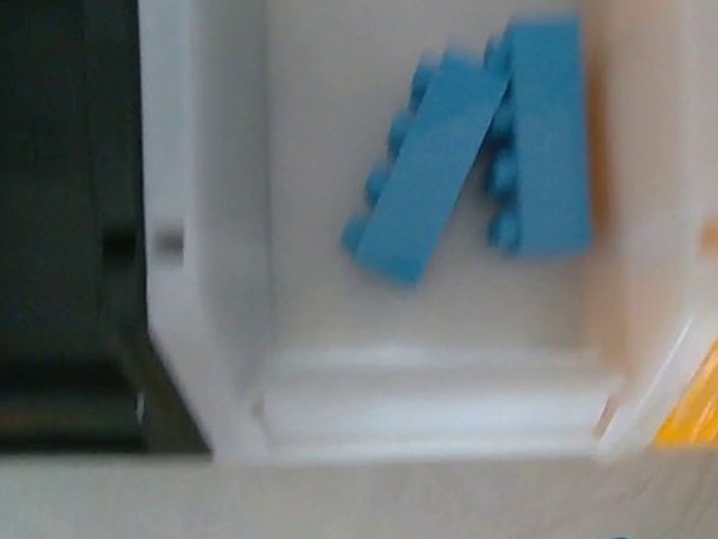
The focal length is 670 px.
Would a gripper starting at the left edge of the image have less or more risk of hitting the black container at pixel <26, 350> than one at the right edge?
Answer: More.
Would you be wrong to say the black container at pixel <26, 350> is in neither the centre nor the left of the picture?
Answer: Yes.
